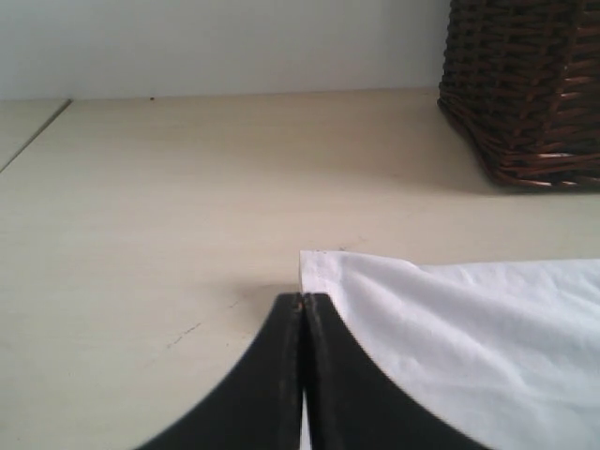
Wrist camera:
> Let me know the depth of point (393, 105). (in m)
0.625
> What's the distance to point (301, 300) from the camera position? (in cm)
11.0
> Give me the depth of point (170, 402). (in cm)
26.9
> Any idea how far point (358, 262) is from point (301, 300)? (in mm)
234
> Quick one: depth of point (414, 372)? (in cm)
26.9
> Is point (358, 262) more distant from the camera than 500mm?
no
